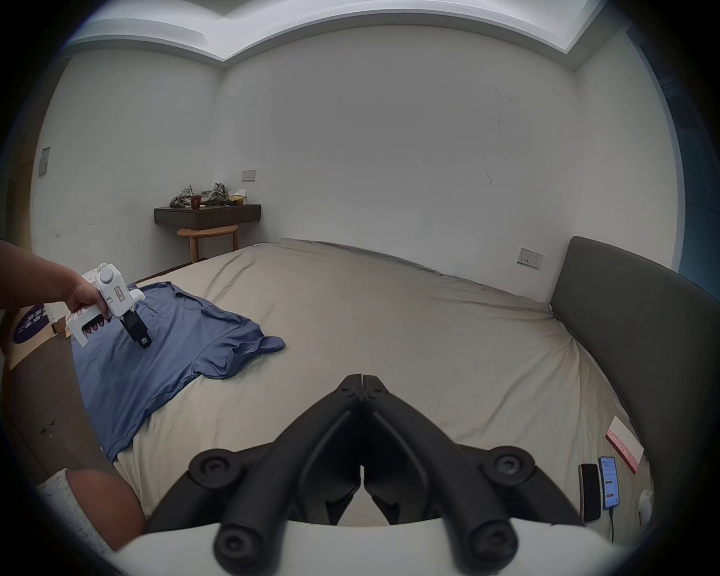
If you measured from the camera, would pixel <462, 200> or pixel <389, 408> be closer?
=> That would be pixel <389, 408>.
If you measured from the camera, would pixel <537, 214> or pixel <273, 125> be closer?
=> That would be pixel <537, 214>.
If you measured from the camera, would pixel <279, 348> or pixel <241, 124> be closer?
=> That would be pixel <279, 348>.
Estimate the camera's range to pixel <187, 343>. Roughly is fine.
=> I'd estimate 41 centimeters.
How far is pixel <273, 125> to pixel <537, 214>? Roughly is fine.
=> About 198 centimeters apart.
